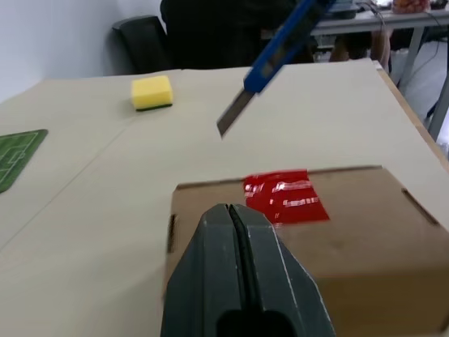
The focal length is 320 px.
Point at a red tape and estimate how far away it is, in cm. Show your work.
Position in the image: (284, 196)
Edges: (246, 201), (316, 194)
Span in pixels = √((316 − 246)² + (201 − 194)²) = 70 px
Physical span ≈ 4.4 cm
Distance = focal length × physical span ÷ span in pixels = 320 × 4.4 ÷ 70 = 20.1 cm
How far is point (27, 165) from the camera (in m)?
0.428
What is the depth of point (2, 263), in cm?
28.1
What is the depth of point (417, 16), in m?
1.054
